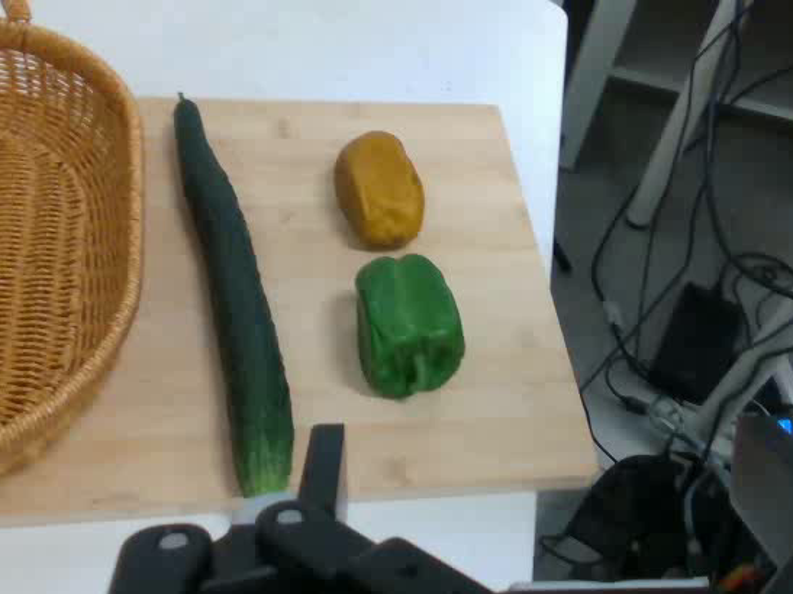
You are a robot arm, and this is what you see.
From the image, the width of the green pepper at (412, 341) is estimated at 0.065 meters.
From the camera's viewpoint, the closer of the cucumber at (247, 341) and the basket at (35, 123) is the cucumber.
